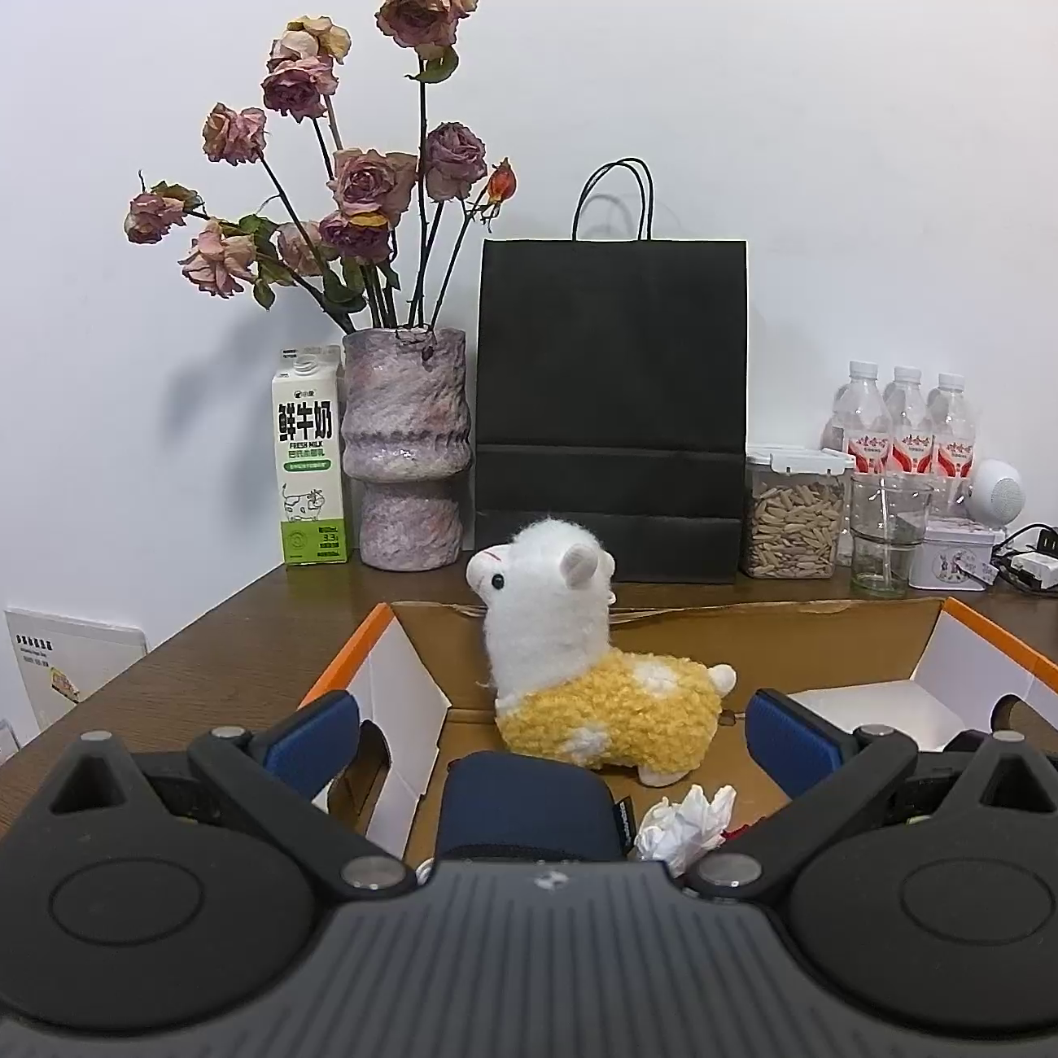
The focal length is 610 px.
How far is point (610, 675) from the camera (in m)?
0.27
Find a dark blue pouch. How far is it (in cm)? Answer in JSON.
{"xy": [526, 802], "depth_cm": 21.5}
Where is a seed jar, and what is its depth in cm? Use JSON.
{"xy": [795, 522], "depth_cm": 56.3}
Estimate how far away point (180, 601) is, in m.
0.77
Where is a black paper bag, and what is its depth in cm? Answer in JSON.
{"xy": [612, 408], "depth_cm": 55.1}
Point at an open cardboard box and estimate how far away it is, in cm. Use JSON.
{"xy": [364, 660], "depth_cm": 26.1}
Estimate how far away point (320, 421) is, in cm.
59.2
